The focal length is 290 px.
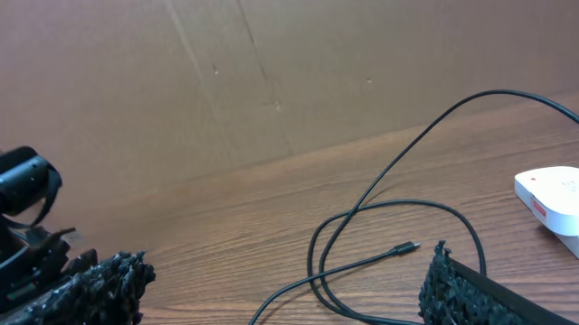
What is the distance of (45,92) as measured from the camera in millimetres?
722

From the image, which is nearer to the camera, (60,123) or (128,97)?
(128,97)

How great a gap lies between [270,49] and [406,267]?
45.5 centimetres

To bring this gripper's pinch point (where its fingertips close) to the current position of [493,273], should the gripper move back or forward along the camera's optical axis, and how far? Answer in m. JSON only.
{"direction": "forward", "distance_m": 0.171}

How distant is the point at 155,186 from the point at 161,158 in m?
0.094

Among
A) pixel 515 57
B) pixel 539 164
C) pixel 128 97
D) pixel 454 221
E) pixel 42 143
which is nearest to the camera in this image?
pixel 454 221

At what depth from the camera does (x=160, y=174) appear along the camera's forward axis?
0.763 metres

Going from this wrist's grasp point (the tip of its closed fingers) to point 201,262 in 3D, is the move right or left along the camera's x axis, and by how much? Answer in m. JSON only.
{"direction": "left", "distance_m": 0.126}

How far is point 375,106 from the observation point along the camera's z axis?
1.912ft

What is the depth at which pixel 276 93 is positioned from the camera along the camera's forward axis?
2.003 feet

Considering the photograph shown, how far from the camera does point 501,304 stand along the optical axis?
6.3cm

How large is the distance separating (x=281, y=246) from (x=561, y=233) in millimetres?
290

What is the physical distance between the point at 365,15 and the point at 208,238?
47.0 centimetres

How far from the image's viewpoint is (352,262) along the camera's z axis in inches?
13.18

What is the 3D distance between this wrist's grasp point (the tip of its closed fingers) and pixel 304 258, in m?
0.285

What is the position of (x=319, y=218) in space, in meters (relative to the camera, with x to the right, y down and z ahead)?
(0.048, 0.083, 0.427)

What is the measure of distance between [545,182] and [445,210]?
0.101m

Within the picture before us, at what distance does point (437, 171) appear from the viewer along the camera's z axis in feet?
1.411

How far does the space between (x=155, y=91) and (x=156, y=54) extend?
8.2cm

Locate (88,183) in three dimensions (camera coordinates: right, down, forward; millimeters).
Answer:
(-566, 64, 830)

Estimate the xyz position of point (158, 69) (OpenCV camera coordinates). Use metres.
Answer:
(-0.280, -0.200, 0.639)

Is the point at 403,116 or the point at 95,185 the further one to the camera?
the point at 95,185

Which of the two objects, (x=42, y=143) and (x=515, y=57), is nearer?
(x=515, y=57)

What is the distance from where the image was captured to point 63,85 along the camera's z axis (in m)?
0.703

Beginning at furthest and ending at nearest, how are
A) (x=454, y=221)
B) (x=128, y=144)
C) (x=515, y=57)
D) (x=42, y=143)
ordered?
1. (x=42, y=143)
2. (x=128, y=144)
3. (x=515, y=57)
4. (x=454, y=221)

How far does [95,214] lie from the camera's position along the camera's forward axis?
76.1 centimetres

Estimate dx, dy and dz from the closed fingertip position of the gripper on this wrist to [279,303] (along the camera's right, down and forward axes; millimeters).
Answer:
(-8, 121, 224)
